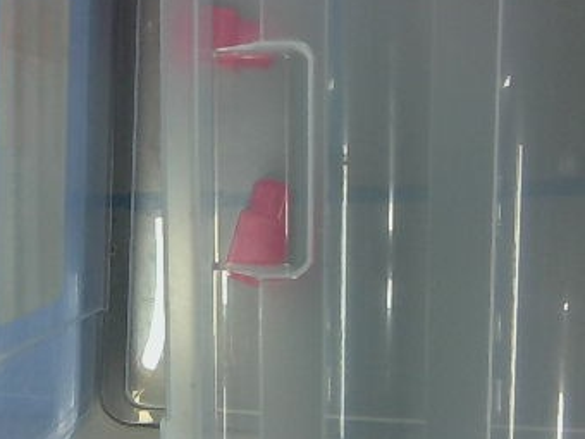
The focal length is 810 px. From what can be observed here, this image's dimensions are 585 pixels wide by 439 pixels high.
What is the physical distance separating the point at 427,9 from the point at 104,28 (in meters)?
0.178

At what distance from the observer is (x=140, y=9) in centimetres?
44.6

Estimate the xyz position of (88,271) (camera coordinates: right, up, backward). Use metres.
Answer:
(-0.113, -0.029, -0.440)

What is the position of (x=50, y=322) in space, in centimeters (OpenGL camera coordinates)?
(-12.1, -5.2, -39.7)

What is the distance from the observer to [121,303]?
0.471 m

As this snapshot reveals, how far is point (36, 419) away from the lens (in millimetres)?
388

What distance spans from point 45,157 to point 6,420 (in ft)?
0.401

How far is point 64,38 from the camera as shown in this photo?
391 mm

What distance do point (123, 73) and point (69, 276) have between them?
0.393 feet

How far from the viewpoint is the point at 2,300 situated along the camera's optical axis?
0.344m

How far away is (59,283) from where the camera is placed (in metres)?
0.403

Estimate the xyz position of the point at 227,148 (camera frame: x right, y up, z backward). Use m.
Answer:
(-0.037, 0.040, -0.457)

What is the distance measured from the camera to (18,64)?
34.4cm

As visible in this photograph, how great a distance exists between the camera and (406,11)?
448mm

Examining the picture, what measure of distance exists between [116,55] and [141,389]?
7.73 inches

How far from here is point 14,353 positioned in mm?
358
